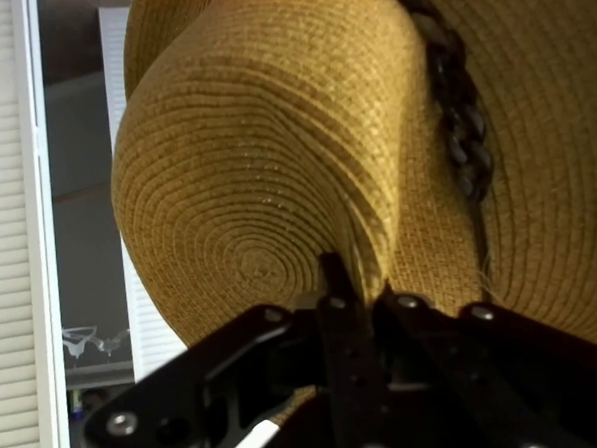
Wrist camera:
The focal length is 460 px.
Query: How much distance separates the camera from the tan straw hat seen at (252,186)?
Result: 160 mm
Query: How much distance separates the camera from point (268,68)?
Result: 136 mm
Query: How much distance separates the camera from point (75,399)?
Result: 2034 mm
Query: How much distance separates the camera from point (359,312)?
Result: 125 mm
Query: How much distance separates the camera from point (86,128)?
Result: 2152 mm
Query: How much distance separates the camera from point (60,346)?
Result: 1036 mm
